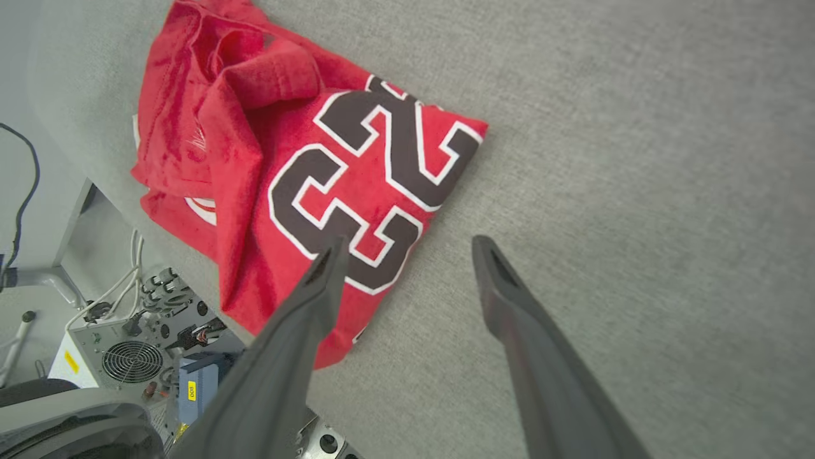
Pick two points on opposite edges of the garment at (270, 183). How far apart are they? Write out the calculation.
Real size ≈ 13.6 cm
Edges: (219, 283), (336, 55)
Size in pixels = √((336 - 219)² + (283 - 55)²) = 256 px
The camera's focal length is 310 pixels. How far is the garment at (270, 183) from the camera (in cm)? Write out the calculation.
Distance = focal length × real size / size in pixels = 310 × 13.6 / 256 = 16.5 cm
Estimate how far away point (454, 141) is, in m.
0.139
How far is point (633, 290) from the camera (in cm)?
13.3
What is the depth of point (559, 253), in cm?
14.3
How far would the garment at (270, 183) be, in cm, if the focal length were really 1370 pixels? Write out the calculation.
Distance = focal length × real size / size in pixels = 1370 × 13.6 / 256 = 72.8 cm
